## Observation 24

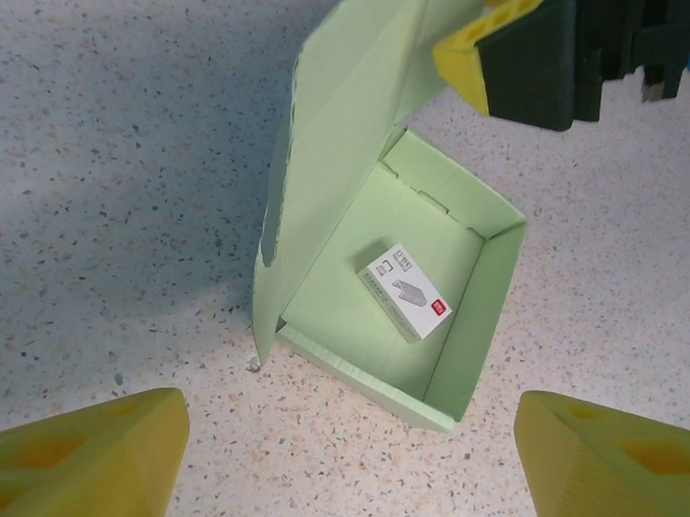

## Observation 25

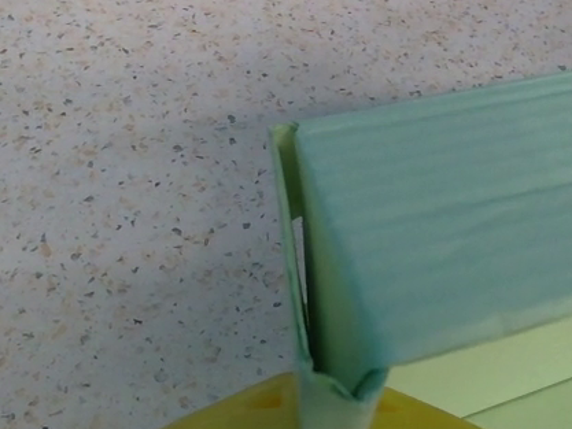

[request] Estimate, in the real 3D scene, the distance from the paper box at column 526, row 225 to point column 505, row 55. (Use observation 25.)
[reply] 237 mm
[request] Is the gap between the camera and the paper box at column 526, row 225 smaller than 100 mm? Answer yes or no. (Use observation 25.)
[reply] yes
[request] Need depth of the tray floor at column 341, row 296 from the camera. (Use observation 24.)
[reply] 254 mm
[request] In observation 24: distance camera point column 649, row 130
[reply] 457 mm
